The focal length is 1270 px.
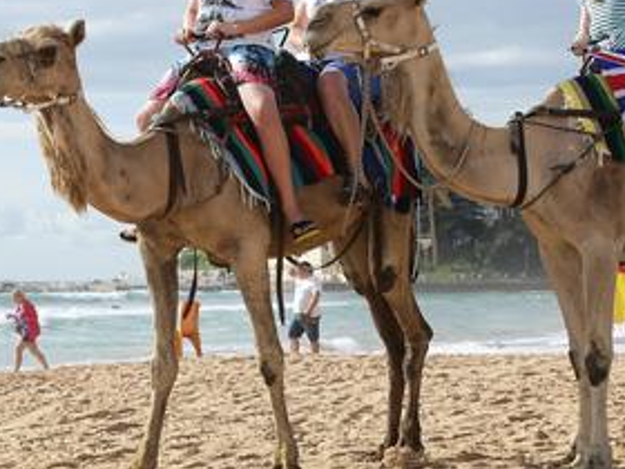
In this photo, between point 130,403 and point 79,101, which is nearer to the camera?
point 79,101

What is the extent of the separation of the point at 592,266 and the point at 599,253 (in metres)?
0.09

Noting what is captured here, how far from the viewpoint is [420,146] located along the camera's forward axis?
7.19m

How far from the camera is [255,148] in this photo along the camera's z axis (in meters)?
7.87

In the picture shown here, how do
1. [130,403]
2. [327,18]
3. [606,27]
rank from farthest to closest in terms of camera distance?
[130,403]
[606,27]
[327,18]

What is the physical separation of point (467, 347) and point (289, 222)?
2609cm

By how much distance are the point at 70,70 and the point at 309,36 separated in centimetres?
133

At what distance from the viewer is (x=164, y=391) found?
799 cm

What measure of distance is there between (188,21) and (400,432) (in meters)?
3.24

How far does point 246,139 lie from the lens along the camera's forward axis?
7877 millimetres

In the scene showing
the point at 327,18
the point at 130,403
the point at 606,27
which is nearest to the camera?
the point at 327,18

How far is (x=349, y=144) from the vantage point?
8.25 metres

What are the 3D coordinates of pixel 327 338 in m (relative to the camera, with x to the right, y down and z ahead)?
(0.45, 3.15, 39.05)

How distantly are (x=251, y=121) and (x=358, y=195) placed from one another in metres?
1.06

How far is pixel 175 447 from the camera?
10131 mm

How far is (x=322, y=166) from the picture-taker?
825cm

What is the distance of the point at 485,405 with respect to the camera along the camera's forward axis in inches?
491

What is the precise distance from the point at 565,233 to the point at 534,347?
25313 millimetres

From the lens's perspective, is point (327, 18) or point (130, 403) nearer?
point (327, 18)

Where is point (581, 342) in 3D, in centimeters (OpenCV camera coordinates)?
(162, 65, 766)

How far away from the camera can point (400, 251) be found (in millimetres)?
9004

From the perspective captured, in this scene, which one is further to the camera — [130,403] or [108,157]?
[130,403]

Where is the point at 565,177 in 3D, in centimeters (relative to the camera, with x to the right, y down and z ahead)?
(149, -33, 746)
